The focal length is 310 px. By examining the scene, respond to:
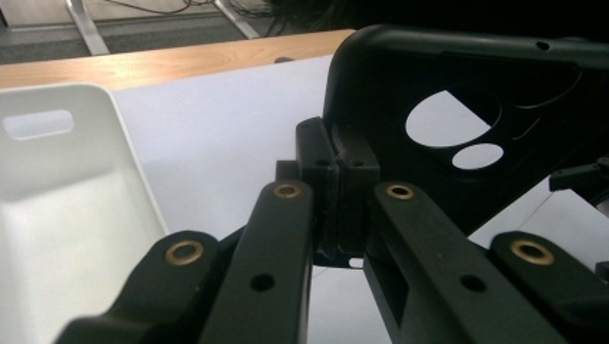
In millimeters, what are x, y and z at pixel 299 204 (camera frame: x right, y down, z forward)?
(-1, 8, 74)

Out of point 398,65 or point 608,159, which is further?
point 608,159

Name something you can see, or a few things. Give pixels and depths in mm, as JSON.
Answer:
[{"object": "phone case", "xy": [460, 108], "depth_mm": 565}, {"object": "white bin", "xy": [65, 215], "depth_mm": 256}]

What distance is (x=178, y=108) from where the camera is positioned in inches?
14.56

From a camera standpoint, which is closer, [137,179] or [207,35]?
[137,179]

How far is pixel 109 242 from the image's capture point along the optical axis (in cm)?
25.2

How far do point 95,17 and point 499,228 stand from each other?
186.7cm

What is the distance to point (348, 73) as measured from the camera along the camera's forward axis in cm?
10.4

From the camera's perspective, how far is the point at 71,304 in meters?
0.219

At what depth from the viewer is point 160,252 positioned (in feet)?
0.203

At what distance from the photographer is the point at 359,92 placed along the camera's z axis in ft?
0.355

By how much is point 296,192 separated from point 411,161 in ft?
0.256

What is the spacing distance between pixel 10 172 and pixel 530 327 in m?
0.330

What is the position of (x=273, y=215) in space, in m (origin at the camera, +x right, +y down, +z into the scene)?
(-0.007, 0.010, 0.070)

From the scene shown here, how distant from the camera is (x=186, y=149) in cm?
33.5

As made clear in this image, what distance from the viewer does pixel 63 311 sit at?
21.5 centimetres

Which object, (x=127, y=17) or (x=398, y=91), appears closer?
(x=398, y=91)

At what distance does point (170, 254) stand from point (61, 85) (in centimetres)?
23.3
